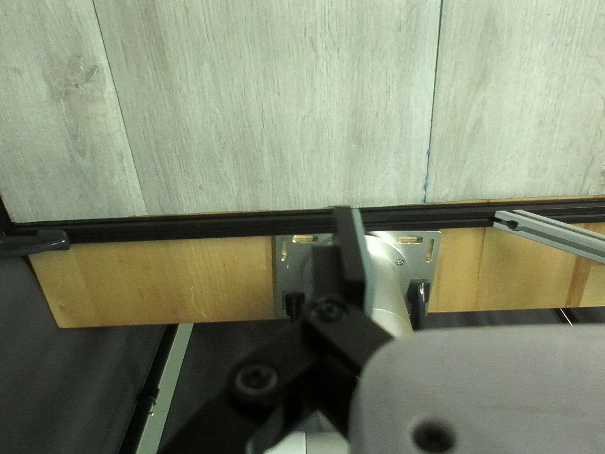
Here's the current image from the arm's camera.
| the surface at (201,227) camera range | 51.1 centimetres |
| nearest pick (the surface at (238,419), the surface at (36,332)) | the surface at (238,419) |
| range the surface at (185,73) to the surface at (238,419) | 40.6 centimetres |
| the surface at (185,73) z distance from camera | 43.9 centimetres |
| more remote of the surface at (287,126) and the surface at (349,364) | the surface at (287,126) |
| distance between the surface at (349,364) and the surface at (201,227) | 43.5 centimetres |
| camera depth of the surface at (168,344) | 82.5 centimetres |
| d(the surface at (168,344), the surface at (36,332)) | 28.8 centimetres |
